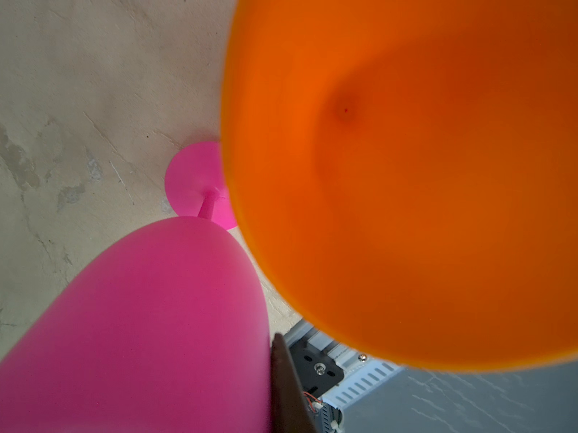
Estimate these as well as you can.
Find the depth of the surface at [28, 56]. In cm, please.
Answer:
16.3 cm
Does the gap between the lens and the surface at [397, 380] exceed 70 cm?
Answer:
No
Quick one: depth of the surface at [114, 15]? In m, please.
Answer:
0.156 m
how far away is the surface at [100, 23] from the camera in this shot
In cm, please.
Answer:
15.8 cm
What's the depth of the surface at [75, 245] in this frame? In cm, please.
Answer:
22.9 cm
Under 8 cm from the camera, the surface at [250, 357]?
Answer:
Yes
